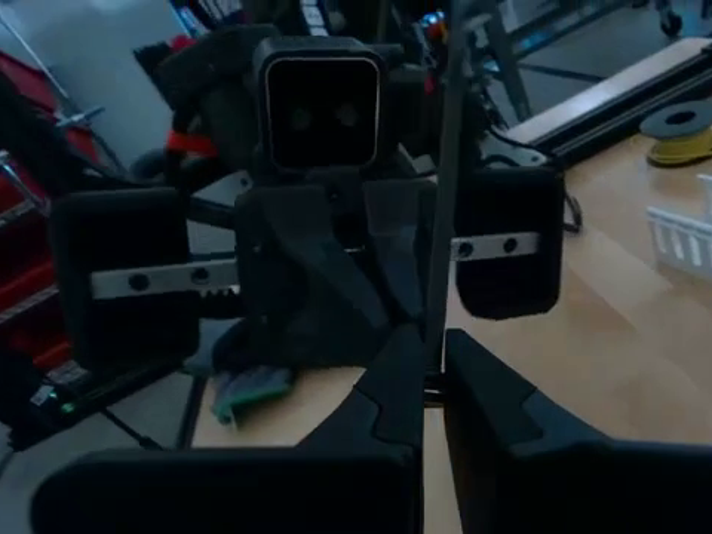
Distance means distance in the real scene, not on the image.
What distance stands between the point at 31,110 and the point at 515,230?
47.4 centimetres

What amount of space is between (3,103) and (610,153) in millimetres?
606

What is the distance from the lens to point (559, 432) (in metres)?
0.060

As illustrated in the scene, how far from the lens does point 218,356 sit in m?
0.489

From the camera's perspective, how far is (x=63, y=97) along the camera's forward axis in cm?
288.3

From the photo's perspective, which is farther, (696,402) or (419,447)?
(696,402)

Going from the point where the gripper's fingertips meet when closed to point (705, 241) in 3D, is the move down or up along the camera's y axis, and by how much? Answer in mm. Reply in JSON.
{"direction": "up", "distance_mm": 35}

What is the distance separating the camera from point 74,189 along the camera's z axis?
0.484 m

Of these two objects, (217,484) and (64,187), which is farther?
(64,187)

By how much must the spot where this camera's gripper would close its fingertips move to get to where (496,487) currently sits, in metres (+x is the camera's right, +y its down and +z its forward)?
(0.002, 0.011, -0.045)

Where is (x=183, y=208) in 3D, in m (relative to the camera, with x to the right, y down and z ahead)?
(-0.065, -0.022, 0.186)

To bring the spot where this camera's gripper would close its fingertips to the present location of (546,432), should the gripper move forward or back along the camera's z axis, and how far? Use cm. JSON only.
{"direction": "back", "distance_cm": 4.8}

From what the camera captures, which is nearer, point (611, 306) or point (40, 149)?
point (611, 306)

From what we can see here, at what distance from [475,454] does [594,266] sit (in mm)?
360

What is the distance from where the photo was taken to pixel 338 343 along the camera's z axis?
0.545 feet

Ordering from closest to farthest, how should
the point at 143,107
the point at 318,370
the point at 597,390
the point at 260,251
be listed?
the point at 260,251 → the point at 597,390 → the point at 318,370 → the point at 143,107

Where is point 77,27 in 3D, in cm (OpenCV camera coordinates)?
(-162.2, -140.1, 286.7)

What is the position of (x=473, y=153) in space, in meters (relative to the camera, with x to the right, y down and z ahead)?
(0.118, -0.113, 0.473)

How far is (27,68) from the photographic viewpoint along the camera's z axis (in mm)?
2717

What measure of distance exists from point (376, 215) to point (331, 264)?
0.036 metres

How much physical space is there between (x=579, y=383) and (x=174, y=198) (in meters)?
0.266

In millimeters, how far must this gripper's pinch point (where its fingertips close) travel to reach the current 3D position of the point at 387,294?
48

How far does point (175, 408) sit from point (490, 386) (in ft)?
1.685

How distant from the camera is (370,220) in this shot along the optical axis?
0.627 feet

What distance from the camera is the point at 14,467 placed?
82.14 inches

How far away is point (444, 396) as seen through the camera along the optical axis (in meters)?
0.091

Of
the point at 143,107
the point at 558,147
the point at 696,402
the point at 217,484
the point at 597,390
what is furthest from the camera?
the point at 143,107
